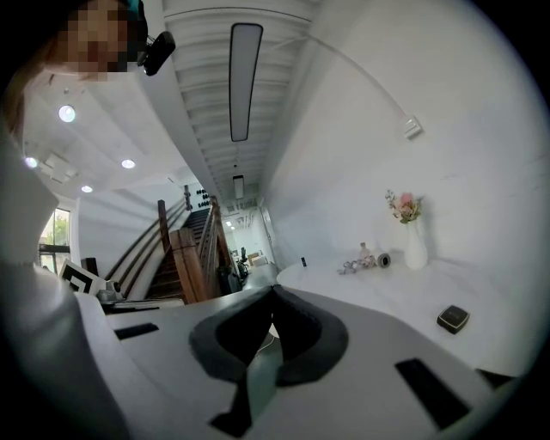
> The surface at [315, 259] and the surface at [274, 141]: which is further from the camera?
The surface at [274, 141].
> How distant is the surface at [375, 188] from the surface at [315, 259]?
Approx. 69.2 cm.
> I'm wondering how far the surface at [355, 215] is from the surface at [274, 141].
Approx. 164.5 cm.
> What's the depth to the surface at [355, 215]?
Approx. 83.0 cm.
> Would you say the surface at [179, 116] sits under 180 cm away from the camera?
Yes.
> How far would I have to move to get from the surface at [349, 234] to the surface at [179, 116] in a straight line?
Approx. 196.3 cm.
